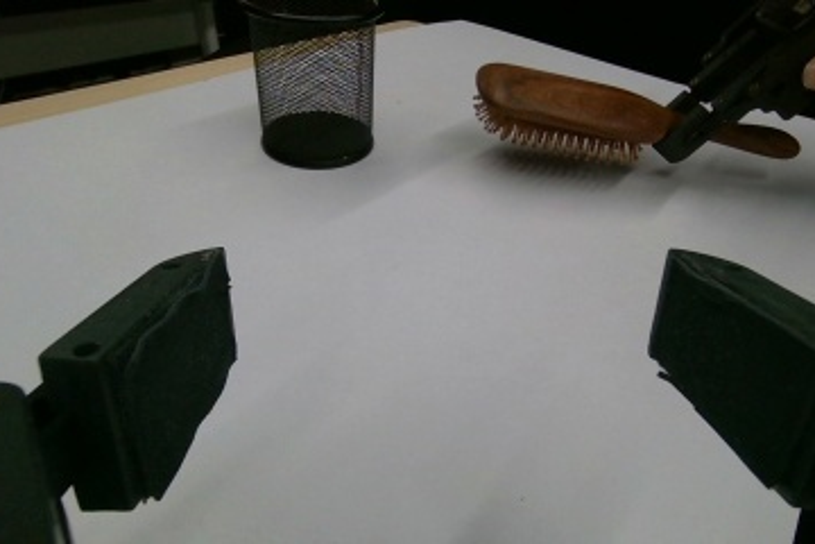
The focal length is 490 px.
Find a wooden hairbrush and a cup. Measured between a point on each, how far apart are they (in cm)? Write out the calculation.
Wooden hairbrush: pixel (582, 119), depth ≈ 32.8 cm
Cup: pixel (313, 35), depth ≈ 28.5 cm
Gap in the image plane ≈ 17.5 cm
Depth gap = 32.8 - 28.5 = 4.3 cm
Straight-line distance = √(gap in the image plane² + depth gap²) = √(17.5² + 4.3²) = 18.0 cm
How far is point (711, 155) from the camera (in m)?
0.420
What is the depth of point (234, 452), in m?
0.182
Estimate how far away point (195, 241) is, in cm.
27.2
